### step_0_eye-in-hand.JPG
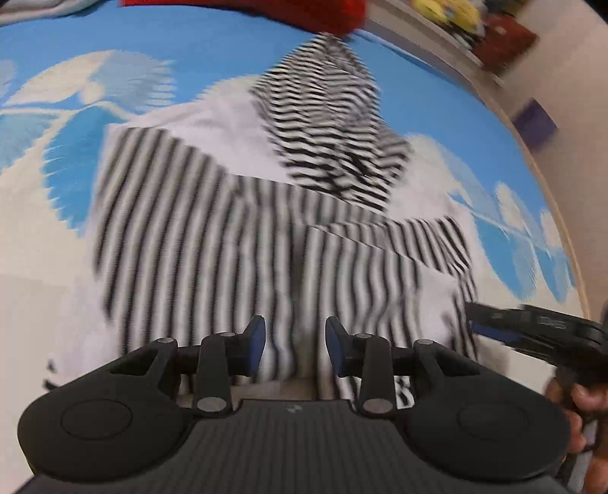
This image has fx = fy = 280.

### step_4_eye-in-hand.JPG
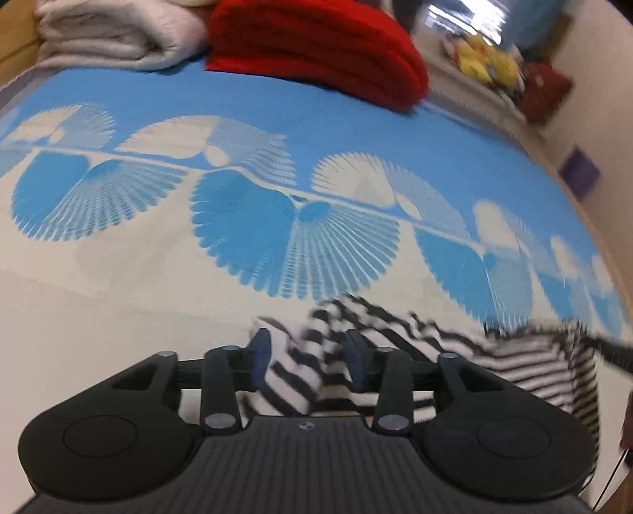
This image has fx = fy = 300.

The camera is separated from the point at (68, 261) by 0.22m.
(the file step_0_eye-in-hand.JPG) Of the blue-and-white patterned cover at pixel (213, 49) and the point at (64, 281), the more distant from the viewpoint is the blue-and-white patterned cover at pixel (213, 49).
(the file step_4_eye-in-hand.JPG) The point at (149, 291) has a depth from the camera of 0.24m.
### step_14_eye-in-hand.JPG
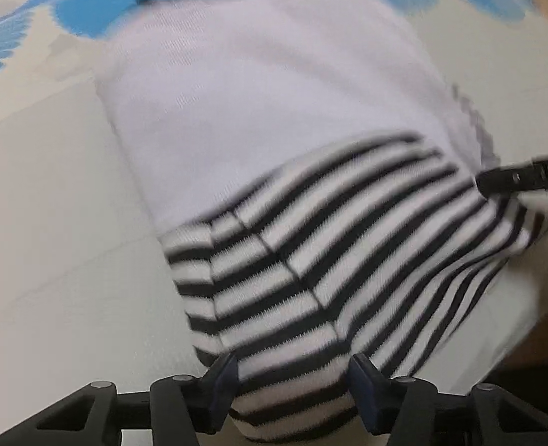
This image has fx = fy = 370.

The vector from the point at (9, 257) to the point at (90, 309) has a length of 0.08m.
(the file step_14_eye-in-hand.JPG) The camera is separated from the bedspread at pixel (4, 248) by 0.22m.
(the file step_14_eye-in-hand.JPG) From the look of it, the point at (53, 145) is 0.26m from the camera.
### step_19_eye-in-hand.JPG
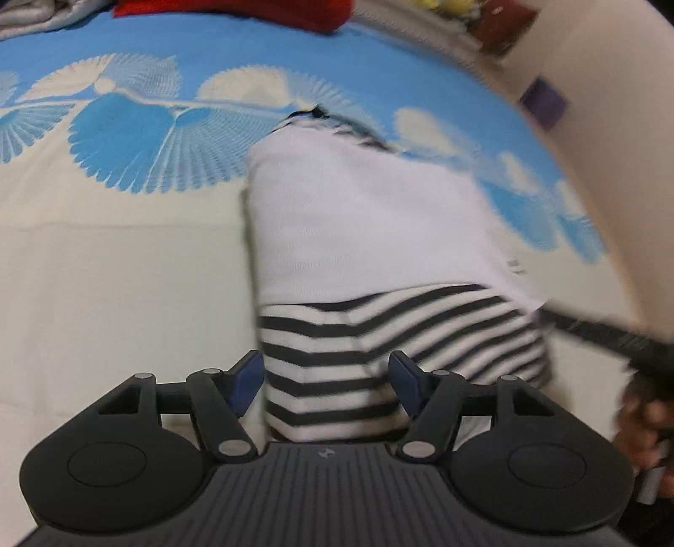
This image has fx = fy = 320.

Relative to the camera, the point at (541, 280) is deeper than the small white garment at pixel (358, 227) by 0.24m.
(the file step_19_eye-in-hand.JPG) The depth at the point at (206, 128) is 0.30m.
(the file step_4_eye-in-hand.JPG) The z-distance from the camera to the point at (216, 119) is 0.43m.
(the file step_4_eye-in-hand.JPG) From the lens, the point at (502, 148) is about 0.91m away.
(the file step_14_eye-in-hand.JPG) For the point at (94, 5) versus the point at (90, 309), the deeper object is the point at (94, 5).
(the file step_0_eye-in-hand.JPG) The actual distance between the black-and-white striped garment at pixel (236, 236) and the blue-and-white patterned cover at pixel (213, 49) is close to 0.34m.
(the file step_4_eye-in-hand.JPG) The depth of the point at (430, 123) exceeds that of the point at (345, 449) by 0.70m.
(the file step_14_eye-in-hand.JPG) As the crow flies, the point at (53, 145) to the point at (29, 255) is 0.10m.
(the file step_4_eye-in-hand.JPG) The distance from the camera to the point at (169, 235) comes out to 0.28m.
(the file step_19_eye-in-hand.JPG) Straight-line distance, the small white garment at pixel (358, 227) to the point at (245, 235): 0.11m.
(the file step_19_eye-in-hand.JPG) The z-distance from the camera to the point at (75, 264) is 0.18m.
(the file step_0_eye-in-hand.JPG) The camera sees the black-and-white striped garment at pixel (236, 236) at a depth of 0.24m.
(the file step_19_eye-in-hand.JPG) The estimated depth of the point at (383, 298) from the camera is 0.18m.
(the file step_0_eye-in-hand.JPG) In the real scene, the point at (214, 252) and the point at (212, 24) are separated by 0.49m, point to point.
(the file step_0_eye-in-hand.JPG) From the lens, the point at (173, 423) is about 0.05m away.
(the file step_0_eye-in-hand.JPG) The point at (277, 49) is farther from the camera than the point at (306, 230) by 0.16m.
